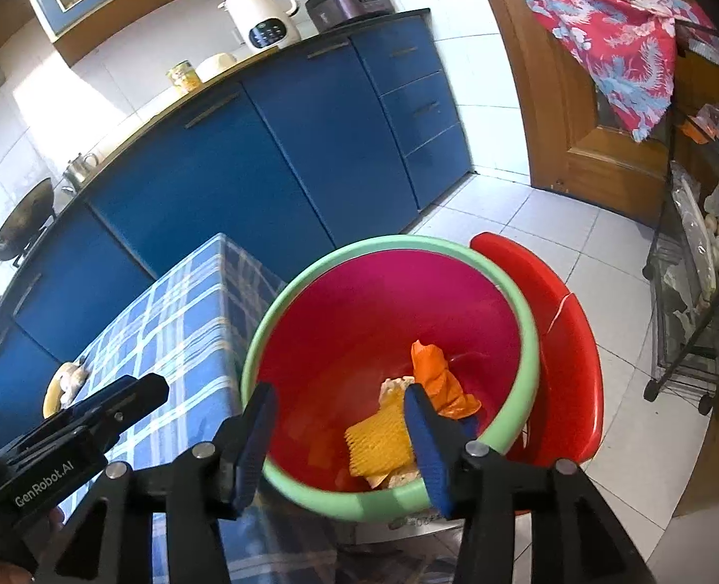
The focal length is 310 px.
depth to the surface at <462, 125> = 114.2 cm
distance camera to the surface at <393, 481> = 29.6 cm
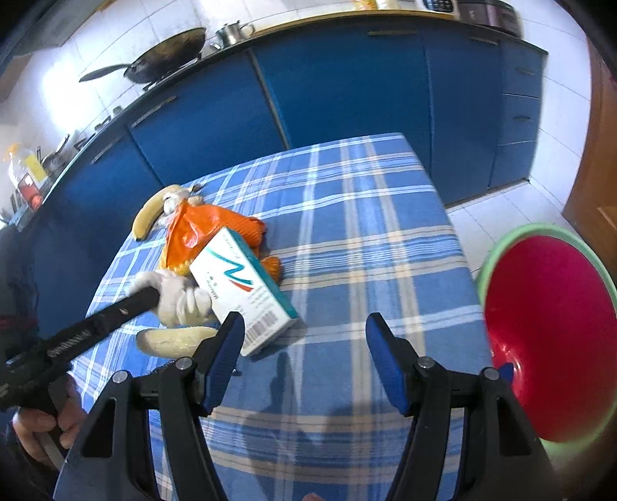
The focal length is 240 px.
depth to the surface at <125, 150> = 47.0 cm
distance camera to the surface at <253, 205> = 30.1 cm
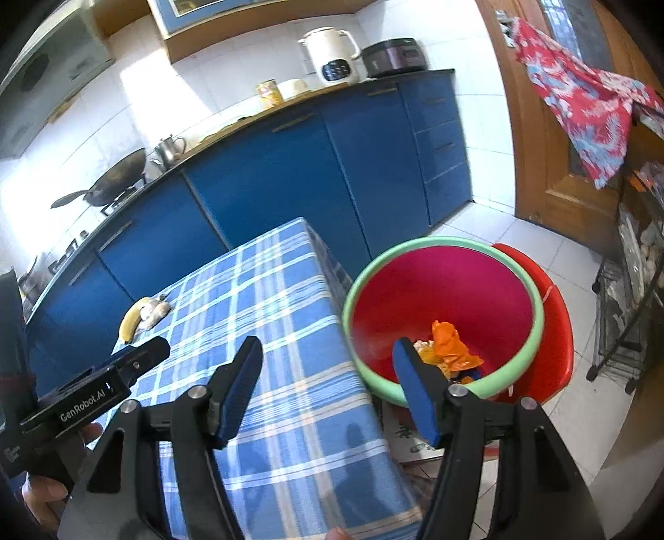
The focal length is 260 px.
depth to the surface at <200, 209> = 67.4 cm
distance camera to the surface at <539, 272> = 28.0 cm
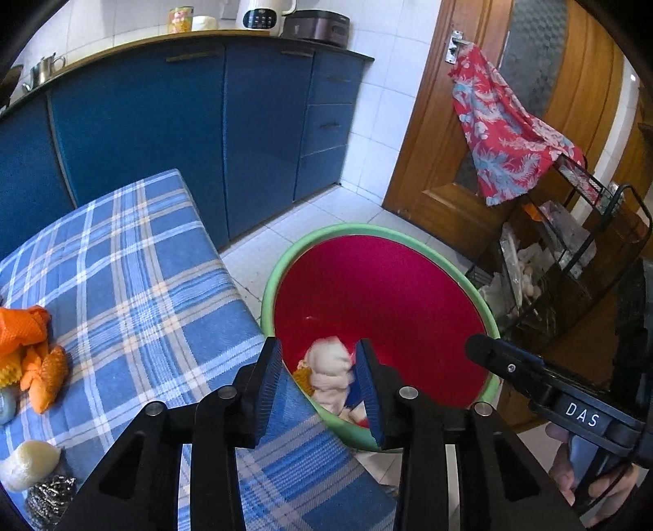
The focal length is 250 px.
depth to the surface at <210, 315> = 17.5 cm
distance camera to the surface at <330, 356> = 37.2 cm
